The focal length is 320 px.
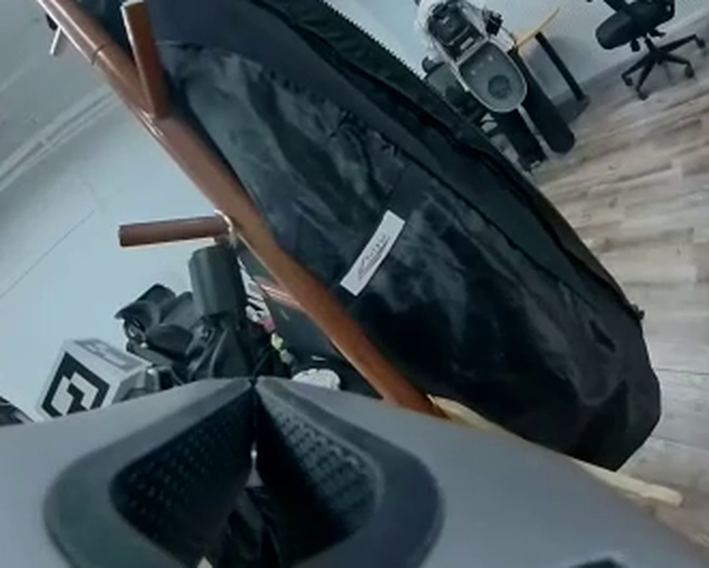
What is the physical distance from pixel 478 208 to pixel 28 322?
353.1 cm

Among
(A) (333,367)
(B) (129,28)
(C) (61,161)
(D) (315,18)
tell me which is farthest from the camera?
(C) (61,161)

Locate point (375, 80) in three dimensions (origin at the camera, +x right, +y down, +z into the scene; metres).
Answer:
(0.021, -0.140, 0.203)

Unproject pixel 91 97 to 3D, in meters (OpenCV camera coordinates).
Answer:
(-2.273, -1.627, 1.927)

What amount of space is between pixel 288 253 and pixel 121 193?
123.46 inches

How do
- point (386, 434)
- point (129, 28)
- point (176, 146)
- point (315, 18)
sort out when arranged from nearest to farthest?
point (386, 434), point (129, 28), point (315, 18), point (176, 146)

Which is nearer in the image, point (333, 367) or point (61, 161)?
point (333, 367)

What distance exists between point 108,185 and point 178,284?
1199 millimetres

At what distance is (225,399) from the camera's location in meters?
0.09

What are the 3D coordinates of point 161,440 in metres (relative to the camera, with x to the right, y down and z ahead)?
(-0.041, 0.038, 0.063)

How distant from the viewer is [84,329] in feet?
7.65

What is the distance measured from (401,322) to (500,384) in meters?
0.10

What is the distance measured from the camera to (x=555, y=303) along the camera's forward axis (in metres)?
0.24

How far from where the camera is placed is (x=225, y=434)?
0.296ft

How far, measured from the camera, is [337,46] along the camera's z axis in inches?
7.57

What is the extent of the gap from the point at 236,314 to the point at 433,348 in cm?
14.7

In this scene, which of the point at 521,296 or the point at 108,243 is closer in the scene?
the point at 521,296

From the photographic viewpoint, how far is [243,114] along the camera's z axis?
0.648ft

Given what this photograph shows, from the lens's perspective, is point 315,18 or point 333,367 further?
point 333,367

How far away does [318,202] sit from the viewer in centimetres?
21.3

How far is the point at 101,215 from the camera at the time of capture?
2.35 metres

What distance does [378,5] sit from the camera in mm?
3160

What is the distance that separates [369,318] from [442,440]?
0.536 ft
